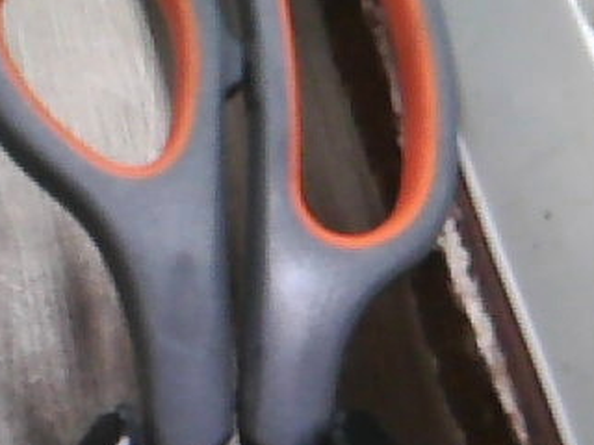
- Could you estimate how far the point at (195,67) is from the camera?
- 11.8cm
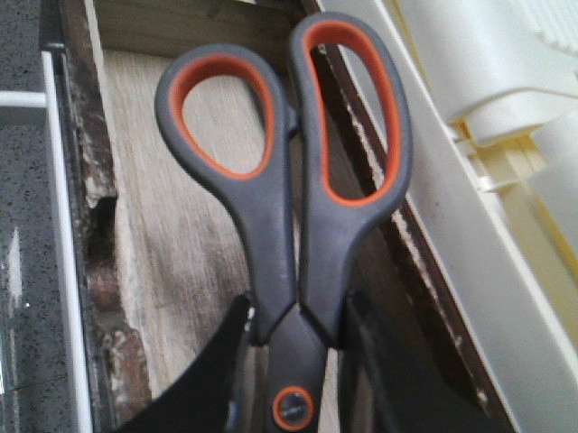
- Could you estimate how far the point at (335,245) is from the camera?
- 11.8cm
